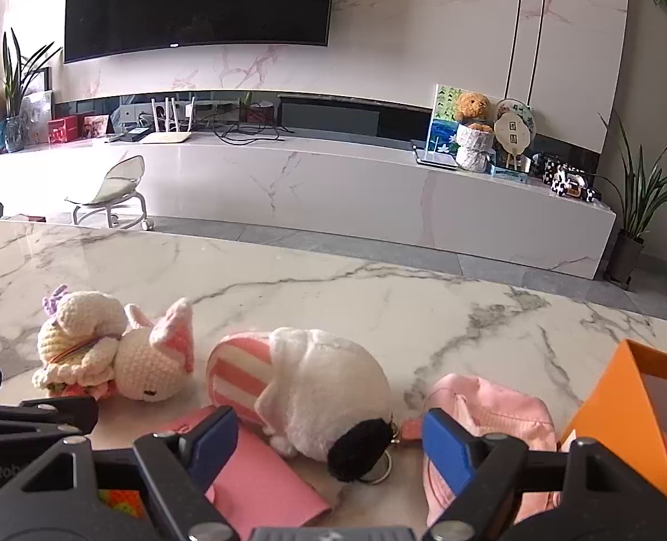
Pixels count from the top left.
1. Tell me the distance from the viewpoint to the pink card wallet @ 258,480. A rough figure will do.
approximately 20 cm
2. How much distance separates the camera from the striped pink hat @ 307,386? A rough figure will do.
approximately 21 cm
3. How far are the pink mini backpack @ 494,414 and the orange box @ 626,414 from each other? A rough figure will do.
approximately 10 cm
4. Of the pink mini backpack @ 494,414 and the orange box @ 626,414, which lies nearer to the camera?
the orange box
